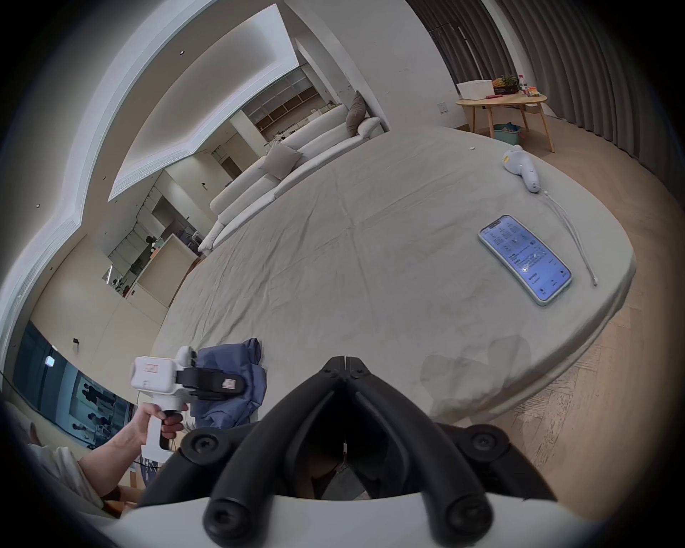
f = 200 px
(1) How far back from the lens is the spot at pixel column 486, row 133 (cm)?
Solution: Approx. 135.0cm.
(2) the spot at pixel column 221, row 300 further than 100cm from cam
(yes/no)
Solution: No.
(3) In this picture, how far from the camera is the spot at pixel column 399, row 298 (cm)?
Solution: Approx. 28.5cm.
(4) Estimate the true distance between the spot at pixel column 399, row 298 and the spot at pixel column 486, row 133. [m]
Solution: Approx. 2.238m.
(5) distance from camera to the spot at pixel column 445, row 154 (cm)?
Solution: Approx. 45.5cm.
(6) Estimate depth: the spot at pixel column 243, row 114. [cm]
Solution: Approx. 401.1cm.
